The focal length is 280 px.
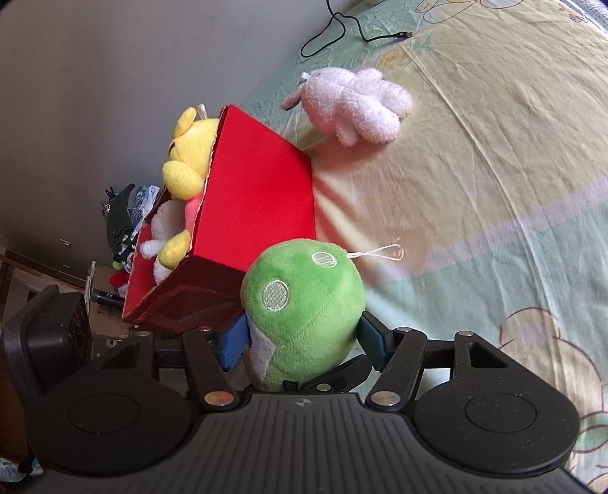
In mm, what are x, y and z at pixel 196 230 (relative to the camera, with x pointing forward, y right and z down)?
(196, -79, -11)

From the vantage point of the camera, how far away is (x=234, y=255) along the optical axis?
0.213 meters

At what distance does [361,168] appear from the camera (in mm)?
280

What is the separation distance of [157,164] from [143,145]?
100mm

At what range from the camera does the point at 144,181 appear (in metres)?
0.976

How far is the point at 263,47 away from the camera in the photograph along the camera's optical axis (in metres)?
0.553

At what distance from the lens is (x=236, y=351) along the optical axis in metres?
0.105

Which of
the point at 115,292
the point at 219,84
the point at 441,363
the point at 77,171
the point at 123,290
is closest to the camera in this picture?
the point at 441,363

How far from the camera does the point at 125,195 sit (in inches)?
32.38

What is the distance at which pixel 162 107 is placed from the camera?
68.7 cm

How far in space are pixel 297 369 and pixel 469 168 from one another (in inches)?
7.44

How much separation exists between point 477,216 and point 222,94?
723 mm

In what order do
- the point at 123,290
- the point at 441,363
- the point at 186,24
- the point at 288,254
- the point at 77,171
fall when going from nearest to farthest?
the point at 441,363, the point at 288,254, the point at 186,24, the point at 77,171, the point at 123,290

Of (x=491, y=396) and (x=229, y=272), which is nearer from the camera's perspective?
(x=491, y=396)

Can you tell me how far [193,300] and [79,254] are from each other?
201.2 cm

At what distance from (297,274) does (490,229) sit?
0.139 metres

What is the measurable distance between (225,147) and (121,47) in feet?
2.052

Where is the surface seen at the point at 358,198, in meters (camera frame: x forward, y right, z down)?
(0.269, 0.052, -0.046)

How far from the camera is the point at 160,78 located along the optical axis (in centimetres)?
59.6

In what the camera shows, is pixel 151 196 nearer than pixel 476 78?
No

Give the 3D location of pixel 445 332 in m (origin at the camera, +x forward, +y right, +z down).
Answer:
(0.165, 0.093, 0.057)

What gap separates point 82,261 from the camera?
169.2 cm
